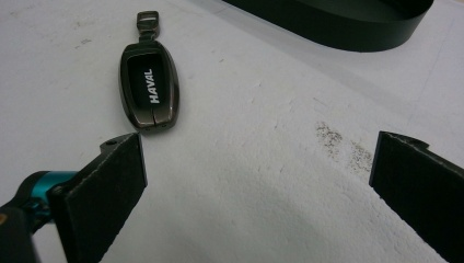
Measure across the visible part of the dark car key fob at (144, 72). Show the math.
Real size ~ 3.9 cm
Opposite edges: (120, 77), (174, 66)
Apparent size = sqrt((174 - 120)**2 + (77 - 66)**2) = 55 px
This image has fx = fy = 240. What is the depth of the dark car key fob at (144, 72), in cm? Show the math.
Distance from the camera = focal length * real size / apparent size = 240 * 3.9 / 55 = 17.0 cm
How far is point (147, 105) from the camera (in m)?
0.159
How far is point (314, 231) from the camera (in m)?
0.125
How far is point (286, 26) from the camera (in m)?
0.236
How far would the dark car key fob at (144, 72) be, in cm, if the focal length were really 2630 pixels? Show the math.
Distance from the camera = focal length * real size / apparent size = 2630 * 3.9 / 55 = 186.5 cm
